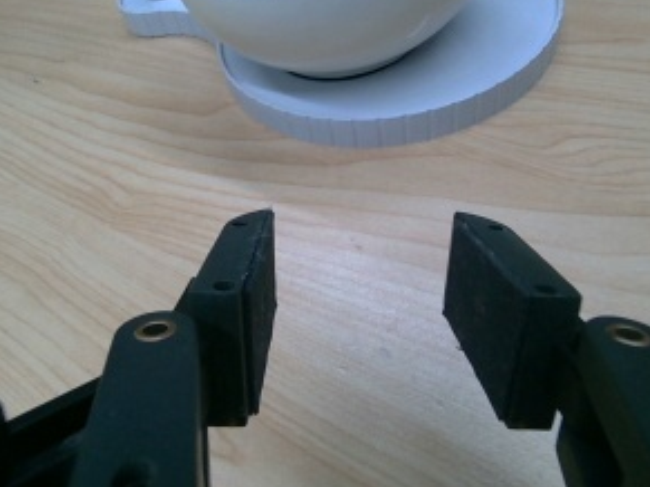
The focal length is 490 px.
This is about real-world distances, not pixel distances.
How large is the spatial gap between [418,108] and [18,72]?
0.836 ft

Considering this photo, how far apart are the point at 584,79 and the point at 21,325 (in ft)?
0.817

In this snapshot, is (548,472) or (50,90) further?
(50,90)

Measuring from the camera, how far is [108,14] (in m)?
0.320

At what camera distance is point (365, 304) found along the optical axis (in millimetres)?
163

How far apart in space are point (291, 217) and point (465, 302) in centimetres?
10.3

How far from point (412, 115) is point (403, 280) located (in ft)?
0.223

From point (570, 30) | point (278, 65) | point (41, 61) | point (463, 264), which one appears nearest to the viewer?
point (463, 264)

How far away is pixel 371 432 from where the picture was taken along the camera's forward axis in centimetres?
14.0

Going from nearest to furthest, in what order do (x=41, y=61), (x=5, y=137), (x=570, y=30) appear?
(x=570, y=30) < (x=5, y=137) < (x=41, y=61)

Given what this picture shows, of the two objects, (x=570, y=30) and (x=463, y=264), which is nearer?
(x=463, y=264)

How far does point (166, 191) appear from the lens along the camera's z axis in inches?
8.31

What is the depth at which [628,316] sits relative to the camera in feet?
0.477

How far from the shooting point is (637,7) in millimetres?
227

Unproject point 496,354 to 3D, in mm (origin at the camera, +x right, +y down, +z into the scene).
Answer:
(30, 19, 84)

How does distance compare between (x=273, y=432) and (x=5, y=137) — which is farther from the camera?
(x=5, y=137)

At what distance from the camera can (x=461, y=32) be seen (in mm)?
217

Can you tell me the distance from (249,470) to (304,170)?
115 millimetres

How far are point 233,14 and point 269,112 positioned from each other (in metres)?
0.050

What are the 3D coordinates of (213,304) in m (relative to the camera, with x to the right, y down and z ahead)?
(-0.017, 0.009, 0.075)

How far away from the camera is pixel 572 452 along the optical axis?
70mm

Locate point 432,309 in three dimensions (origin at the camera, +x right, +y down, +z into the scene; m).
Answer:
(0.035, 0.021, 0.158)

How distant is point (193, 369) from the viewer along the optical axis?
0.207ft
